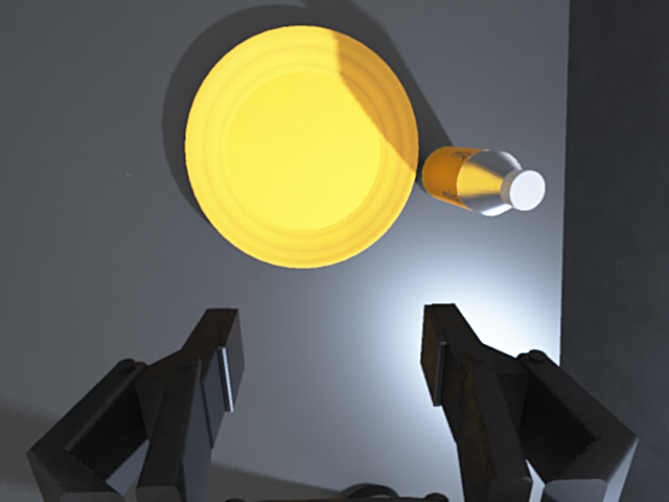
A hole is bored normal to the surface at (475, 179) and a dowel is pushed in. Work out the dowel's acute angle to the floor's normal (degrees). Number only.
64
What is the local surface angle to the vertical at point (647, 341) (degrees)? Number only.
0
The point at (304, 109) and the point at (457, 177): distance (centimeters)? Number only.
15.5
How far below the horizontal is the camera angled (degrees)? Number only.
69
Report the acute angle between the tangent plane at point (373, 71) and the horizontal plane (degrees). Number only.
22
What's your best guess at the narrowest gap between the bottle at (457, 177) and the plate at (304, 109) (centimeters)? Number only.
0.8
